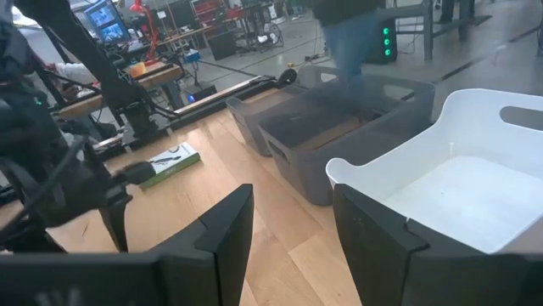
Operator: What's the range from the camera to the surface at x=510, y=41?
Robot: Around 256.1 centimeters
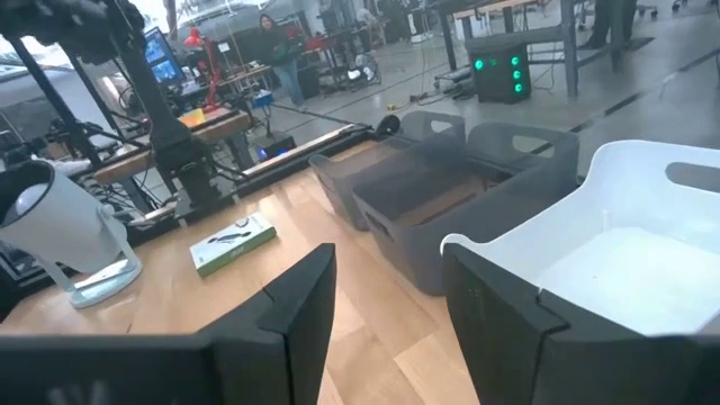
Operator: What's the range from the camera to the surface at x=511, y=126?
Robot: Around 40.3 centimeters
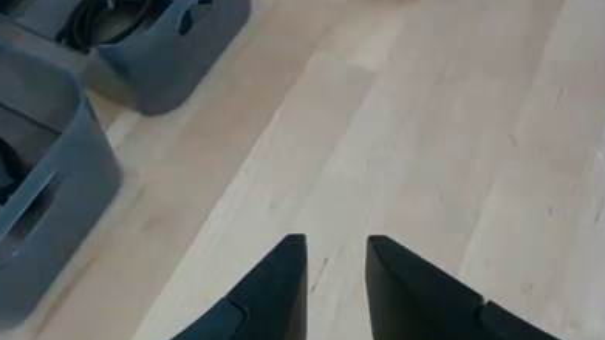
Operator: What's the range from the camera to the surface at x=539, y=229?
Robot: Around 29.3 centimeters
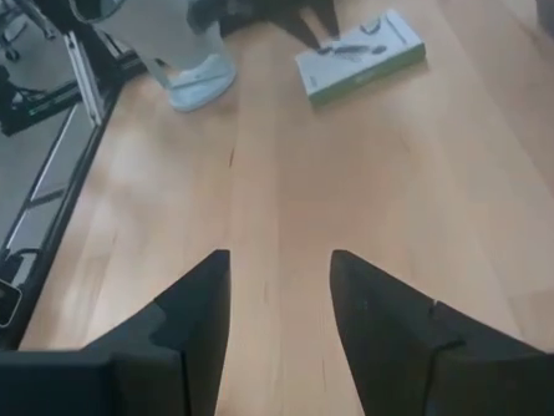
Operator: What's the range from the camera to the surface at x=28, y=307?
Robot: Around 40.1 centimeters
